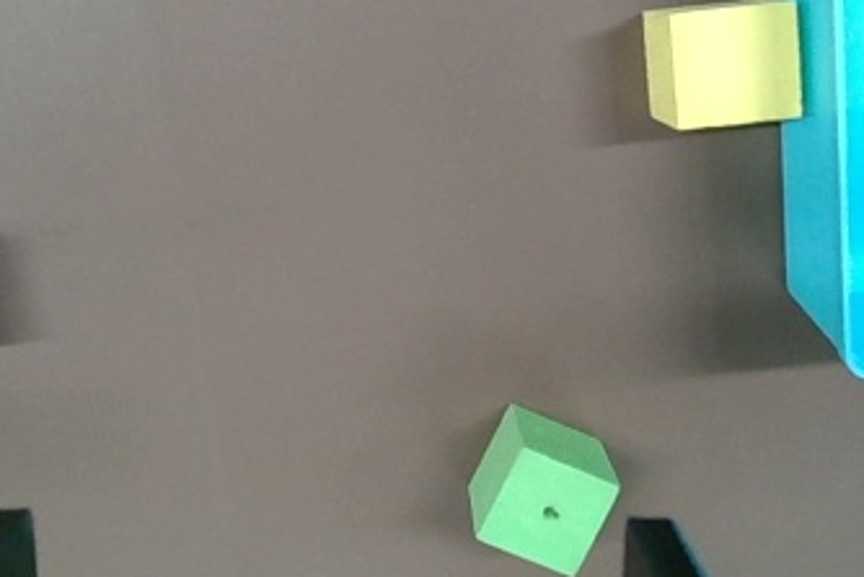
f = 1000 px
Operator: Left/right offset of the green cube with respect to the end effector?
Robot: 9.0 cm right, approximately.
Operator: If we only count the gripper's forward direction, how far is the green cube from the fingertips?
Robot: Approximately 36.4 cm.
